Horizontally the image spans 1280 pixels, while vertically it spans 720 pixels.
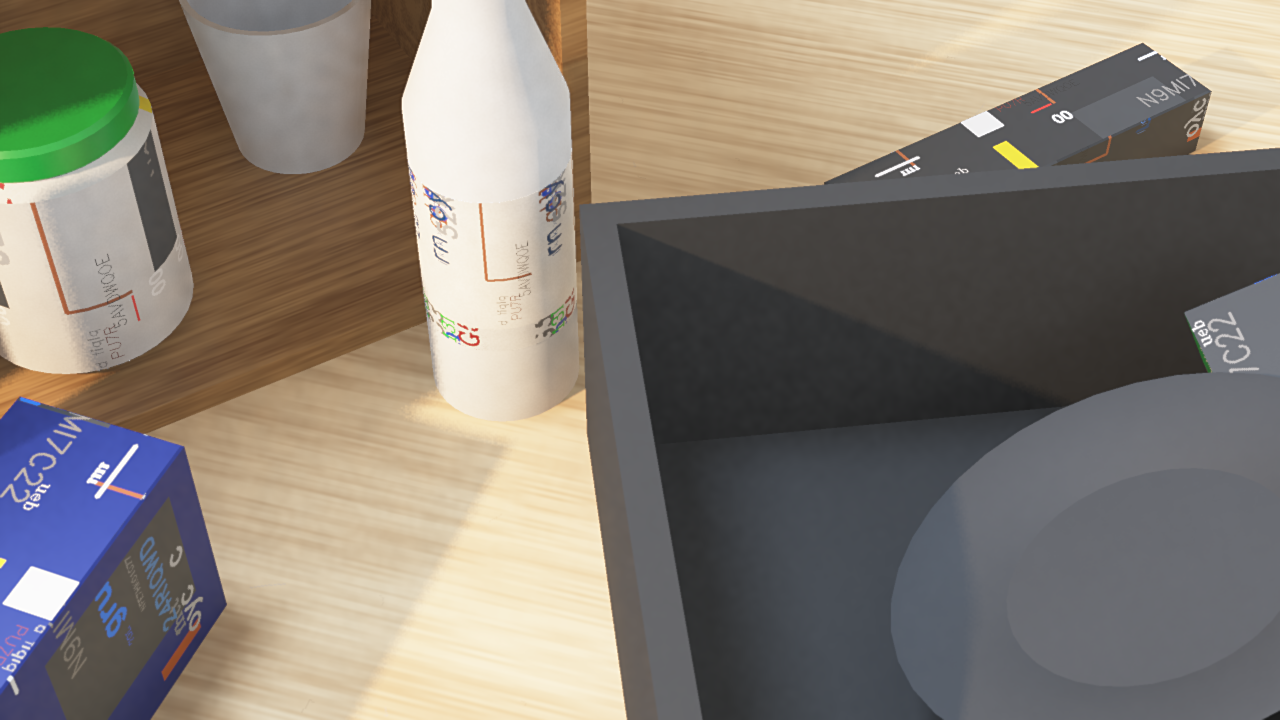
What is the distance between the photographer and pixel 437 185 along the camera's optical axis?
64.9 cm

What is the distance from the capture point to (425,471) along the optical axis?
71.1cm

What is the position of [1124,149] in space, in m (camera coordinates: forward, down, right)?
(0.811, -0.094, 0.216)

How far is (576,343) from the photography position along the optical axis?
28.84 inches

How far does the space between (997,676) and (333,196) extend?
386mm

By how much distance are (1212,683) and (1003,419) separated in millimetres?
213

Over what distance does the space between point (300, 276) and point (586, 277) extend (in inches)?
7.32

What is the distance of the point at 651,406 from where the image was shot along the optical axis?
70.1cm

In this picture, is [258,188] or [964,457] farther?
[258,188]

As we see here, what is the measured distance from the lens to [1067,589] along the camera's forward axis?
1.941ft

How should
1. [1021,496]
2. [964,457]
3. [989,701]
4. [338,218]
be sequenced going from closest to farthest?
[989,701], [1021,496], [964,457], [338,218]

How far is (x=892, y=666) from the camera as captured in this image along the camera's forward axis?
25.34 inches

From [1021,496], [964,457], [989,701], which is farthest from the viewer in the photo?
[964,457]

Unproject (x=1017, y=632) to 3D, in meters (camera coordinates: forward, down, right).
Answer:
(0.587, 0.088, 0.122)

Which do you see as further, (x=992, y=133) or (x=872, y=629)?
(x=992, y=133)

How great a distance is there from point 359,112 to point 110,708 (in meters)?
0.317

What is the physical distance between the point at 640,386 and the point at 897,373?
0.529 ft

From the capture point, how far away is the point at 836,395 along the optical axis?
70.9 cm

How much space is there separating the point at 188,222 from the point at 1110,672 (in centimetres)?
44.5

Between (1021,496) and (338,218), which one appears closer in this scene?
(1021,496)

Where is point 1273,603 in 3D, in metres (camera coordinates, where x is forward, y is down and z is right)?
(0.547, 0.073, 0.190)

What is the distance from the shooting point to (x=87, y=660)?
0.579 metres

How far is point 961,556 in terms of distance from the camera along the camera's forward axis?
0.617 m
